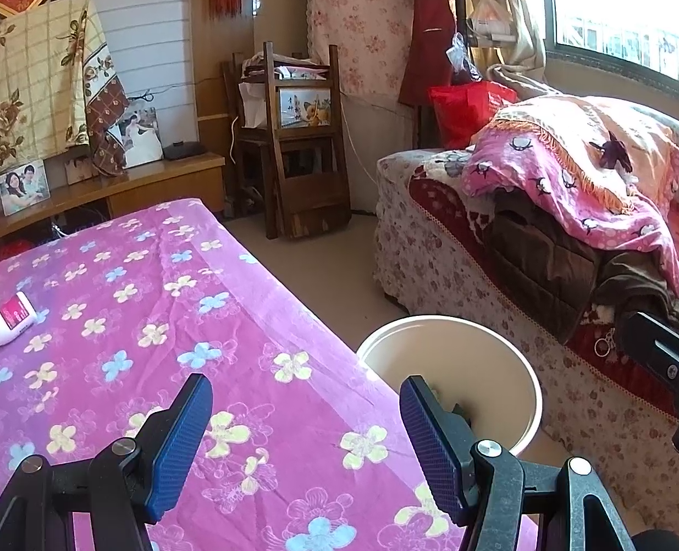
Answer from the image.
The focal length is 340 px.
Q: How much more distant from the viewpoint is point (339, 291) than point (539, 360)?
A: 57.6 cm
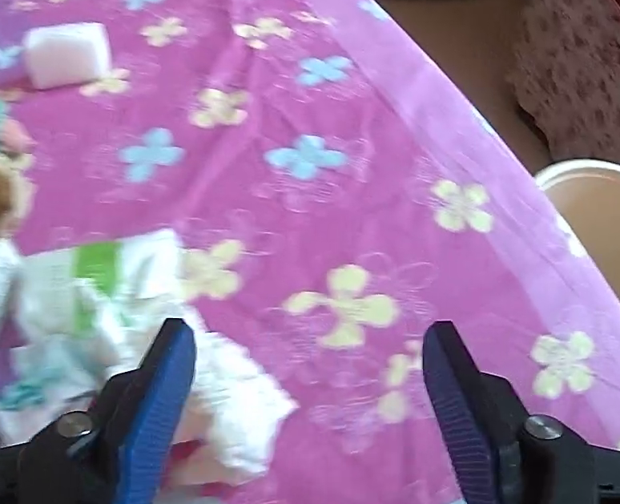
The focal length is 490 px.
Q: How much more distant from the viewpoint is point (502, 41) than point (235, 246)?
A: 97.5 cm
